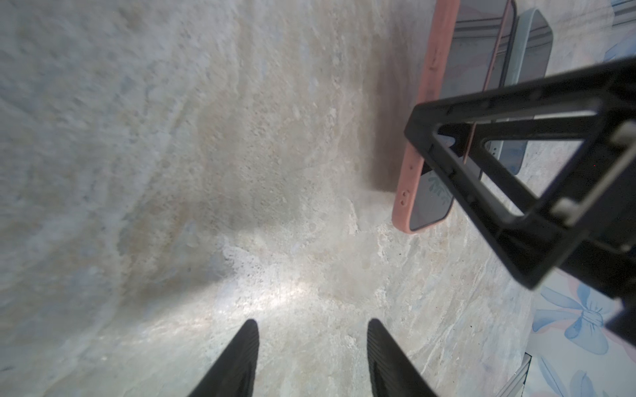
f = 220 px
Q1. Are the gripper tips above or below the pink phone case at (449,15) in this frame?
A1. In the frame, the gripper tips are below the pink phone case at (449,15).

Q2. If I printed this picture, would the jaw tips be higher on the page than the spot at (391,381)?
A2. Yes.

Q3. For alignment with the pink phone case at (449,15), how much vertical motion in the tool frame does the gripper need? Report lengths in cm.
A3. Offset is 11.4 cm up.

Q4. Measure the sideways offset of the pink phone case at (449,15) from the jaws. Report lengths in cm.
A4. 6.4 cm right, roughly.

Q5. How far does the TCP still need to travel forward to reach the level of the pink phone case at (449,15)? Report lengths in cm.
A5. 6.4 cm along the approach axis.

